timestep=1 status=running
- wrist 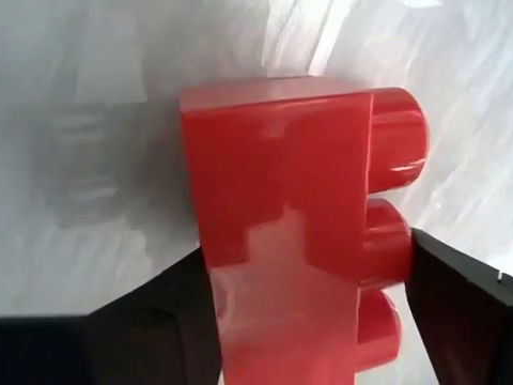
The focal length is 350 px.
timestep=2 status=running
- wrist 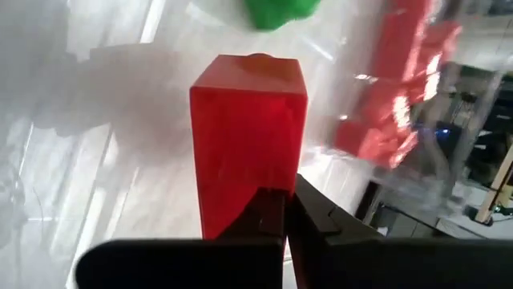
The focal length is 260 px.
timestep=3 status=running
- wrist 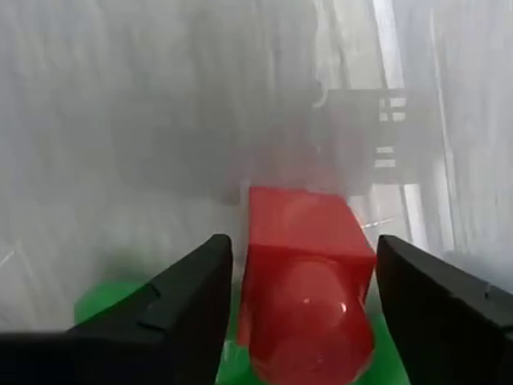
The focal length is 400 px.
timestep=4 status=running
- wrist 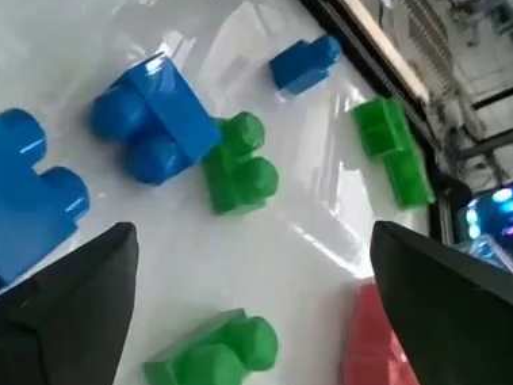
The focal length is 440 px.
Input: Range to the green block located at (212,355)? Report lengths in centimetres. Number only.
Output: 21.0
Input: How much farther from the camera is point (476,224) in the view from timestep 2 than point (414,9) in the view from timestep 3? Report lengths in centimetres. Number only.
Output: 243.2
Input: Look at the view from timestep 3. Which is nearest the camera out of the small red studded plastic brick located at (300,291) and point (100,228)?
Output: small red studded plastic brick located at (300,291)
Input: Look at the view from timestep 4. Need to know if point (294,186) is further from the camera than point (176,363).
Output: Yes.
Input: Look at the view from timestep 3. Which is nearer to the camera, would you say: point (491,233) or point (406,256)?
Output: point (406,256)
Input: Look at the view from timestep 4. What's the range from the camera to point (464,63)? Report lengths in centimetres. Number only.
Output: 411.0
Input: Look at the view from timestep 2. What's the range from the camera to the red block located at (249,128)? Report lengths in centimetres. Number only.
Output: 8.8
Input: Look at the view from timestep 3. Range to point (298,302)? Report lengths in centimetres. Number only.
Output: 8.5
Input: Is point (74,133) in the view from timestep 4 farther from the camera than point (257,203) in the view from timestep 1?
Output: Yes.
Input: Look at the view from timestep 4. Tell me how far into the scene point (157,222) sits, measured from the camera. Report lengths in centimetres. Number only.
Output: 25.6
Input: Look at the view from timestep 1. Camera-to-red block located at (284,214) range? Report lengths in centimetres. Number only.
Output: 8.3
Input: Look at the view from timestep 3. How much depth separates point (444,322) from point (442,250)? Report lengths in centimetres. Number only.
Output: 7.8
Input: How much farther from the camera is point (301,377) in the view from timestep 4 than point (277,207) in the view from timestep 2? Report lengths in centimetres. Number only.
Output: 23.4
